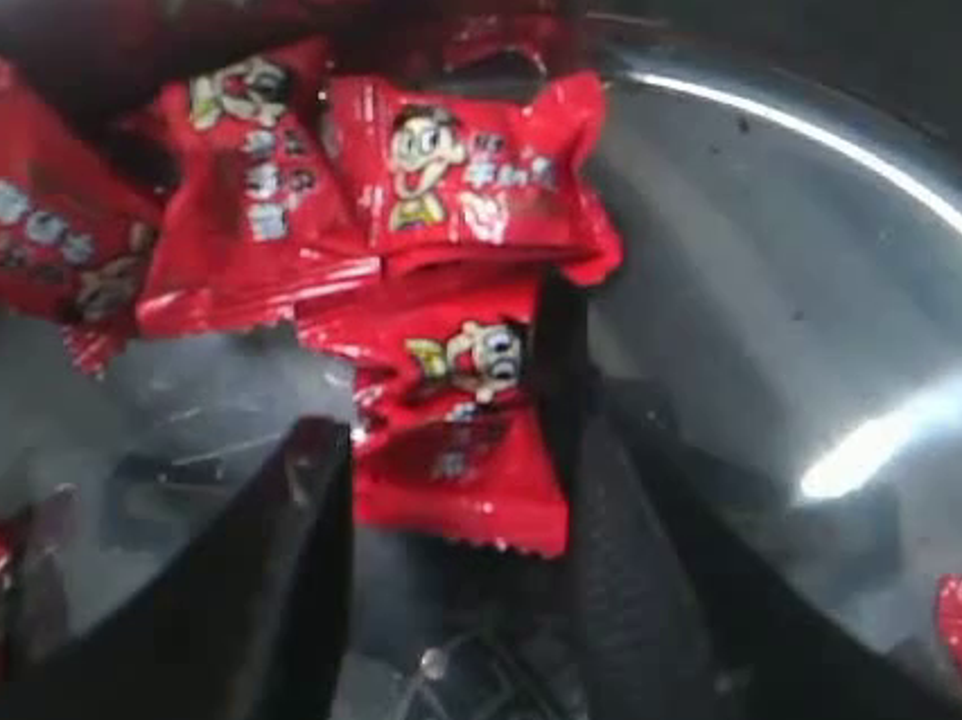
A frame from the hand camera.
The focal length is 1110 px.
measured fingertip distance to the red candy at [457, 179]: 4 cm
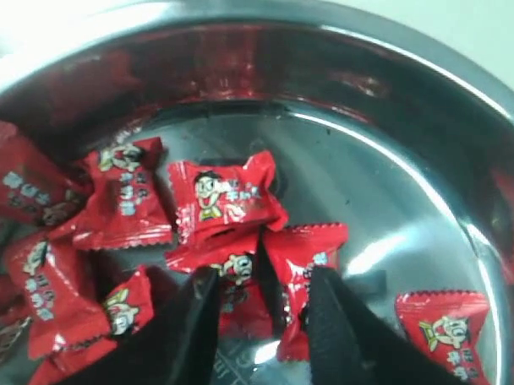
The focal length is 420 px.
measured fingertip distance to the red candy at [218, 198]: 3 cm
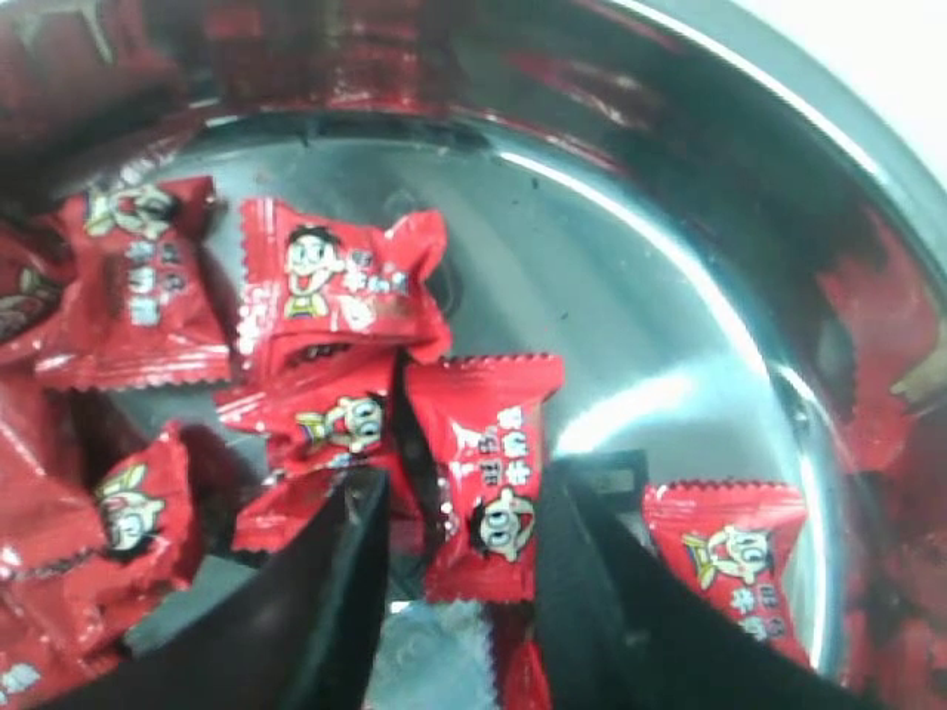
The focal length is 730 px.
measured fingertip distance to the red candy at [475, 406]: 2 cm
